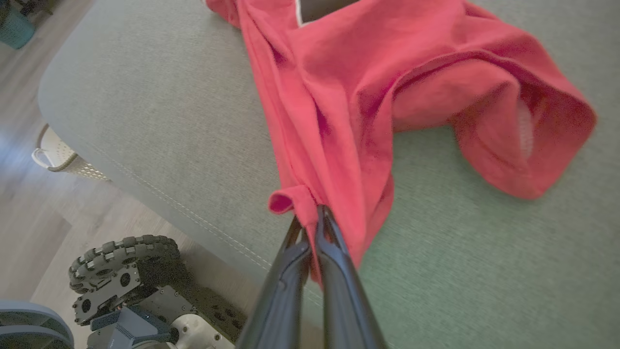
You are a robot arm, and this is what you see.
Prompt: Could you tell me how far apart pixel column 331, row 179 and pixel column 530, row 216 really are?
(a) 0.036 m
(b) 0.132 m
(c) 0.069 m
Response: (b)

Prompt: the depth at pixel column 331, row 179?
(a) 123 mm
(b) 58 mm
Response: (a)

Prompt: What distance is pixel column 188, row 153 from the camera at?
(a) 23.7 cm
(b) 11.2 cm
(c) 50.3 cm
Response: (a)

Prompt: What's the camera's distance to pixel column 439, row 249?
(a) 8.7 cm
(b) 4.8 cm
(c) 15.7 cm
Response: (c)

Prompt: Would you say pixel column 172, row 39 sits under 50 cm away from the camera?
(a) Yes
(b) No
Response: (a)

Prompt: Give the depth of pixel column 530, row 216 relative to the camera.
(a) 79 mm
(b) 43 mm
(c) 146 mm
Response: (c)

